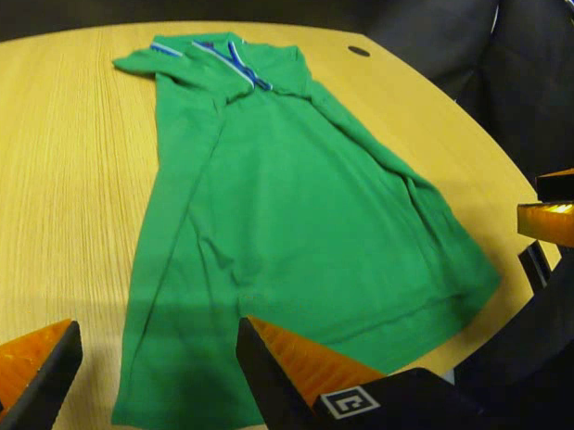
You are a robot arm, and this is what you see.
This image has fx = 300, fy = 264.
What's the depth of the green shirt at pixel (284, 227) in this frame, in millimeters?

~225 millimeters

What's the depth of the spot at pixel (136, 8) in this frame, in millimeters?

~358 millimeters

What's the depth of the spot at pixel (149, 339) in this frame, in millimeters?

~150 millimeters

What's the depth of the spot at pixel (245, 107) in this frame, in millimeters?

~294 millimeters

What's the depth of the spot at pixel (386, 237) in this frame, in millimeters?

~255 millimeters

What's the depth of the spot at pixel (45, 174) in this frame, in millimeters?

~174 millimeters

